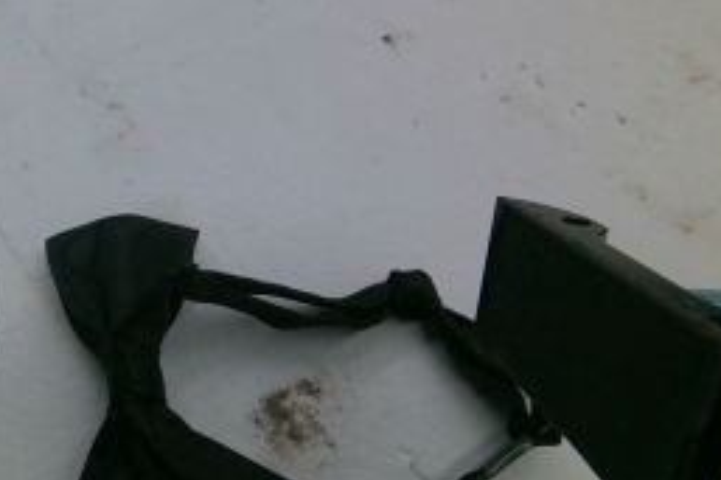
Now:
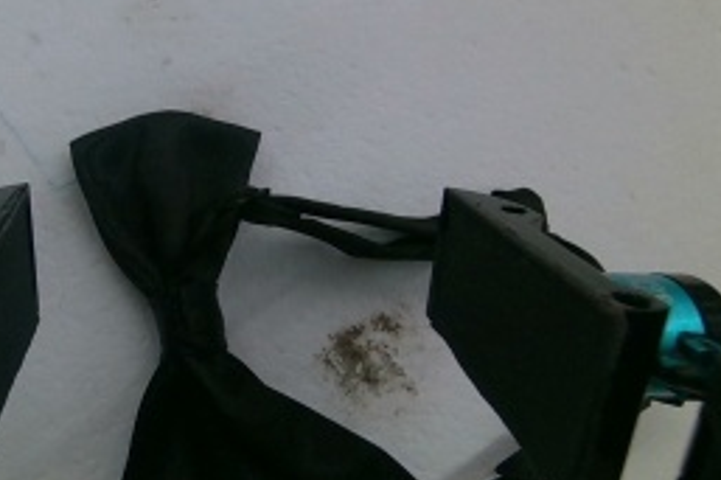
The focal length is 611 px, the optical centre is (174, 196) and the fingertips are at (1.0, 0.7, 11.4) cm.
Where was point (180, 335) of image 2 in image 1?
[124, 384]
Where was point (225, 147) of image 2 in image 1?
[169, 240]
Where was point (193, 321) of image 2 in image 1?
[135, 372]
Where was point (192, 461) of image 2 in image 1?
out of view
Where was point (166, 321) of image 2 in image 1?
[113, 375]
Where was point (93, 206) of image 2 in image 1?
[61, 289]
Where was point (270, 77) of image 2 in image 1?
[211, 192]
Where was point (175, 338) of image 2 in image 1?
[119, 387]
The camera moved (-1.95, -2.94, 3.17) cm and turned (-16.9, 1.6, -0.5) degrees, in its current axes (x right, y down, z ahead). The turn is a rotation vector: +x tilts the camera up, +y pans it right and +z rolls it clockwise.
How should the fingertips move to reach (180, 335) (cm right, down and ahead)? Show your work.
Same point in image 1: (124, 384)
Lens distortion: small
Without the rotation = (124, 384) rotated by (16.9, -1.6, 0.5) degrees = (108, 198)
Shift in y = 198 - 335 = -137 px
Pixels from centre = 198 - 196 = 2 px
Depth = (focal length · move down - pixels from centre · move ahead) / shift = (611 · (-2.94) - 2 · 3.17) / (-137) = (-1796.34 - 6.34) / (-137) = -1802.68 / (-137) = 13.2 cm
Right of the camera = (x - centre x) · depth / focal length = (180 - 174) · 13.2 / 611 = 0.1 cm
Down from the camera = (y - centre y) · depth / focal length = (335 - 196) · 13.2 / 611 = 3.0 cm
Offset = (right, down, depth) - fingertips = (0.1, 3.0, 13.2) - (1.0, 0.7, 11.4) = (-0.9, 2.3, 1.8) cm
Would closing now pinch that exact spot? no
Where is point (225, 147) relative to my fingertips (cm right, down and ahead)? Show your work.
Same point in image 1: (169, 240)
Lens distortion: small
Without the rotation = (169, 240) rotated by (16.9, -1.6, 0.5) degrees = (152, 57)
Shift in y = 57 - 147 = -90 px
Pixels from centre = 57 - 196 = -139 px
Depth = (focal length · move down - pixels from centre · move ahead) / shift = (611 · (-2.94) - (-139) · 3.17) / (-90) = (-1796.34 - (-440.63)) / (-90) = -1355.71 / (-90) = 15.1 cm
Right of the camera = (x - centre x) · depth / focal length = (225 - 174) · 15.1 / 611 = 1.3 cm
Down from the camera = (y - centre y) · depth / focal length = (147 - 196) · 15.1 / 611 = -1.2 cm
Offset = (right, down, depth) - fingertips = (1.3, -1.2, 15.1) - (1.0, 0.7, 11.4) = (0.3, -1.9, 3.7) cm
Would closing now pinch that exact spot? no
